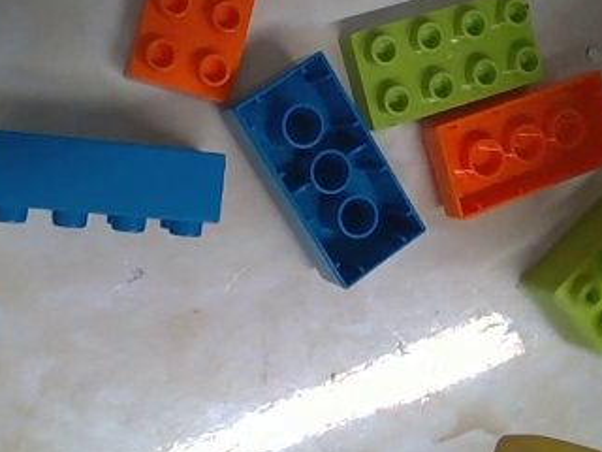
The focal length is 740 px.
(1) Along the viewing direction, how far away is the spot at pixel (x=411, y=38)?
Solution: Maybe 236 millimetres.
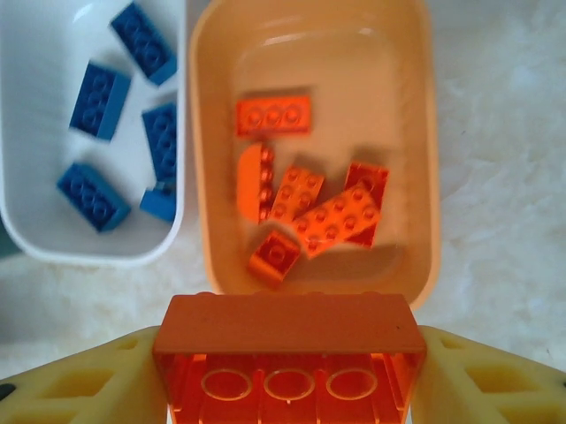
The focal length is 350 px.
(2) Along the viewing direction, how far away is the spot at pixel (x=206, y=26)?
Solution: Maybe 246 millimetres.
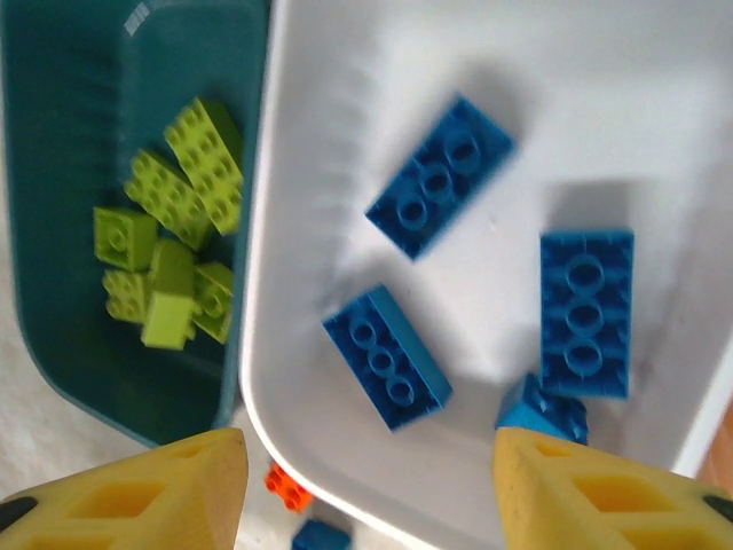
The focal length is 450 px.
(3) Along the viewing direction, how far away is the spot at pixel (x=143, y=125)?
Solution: Maybe 277 millimetres.
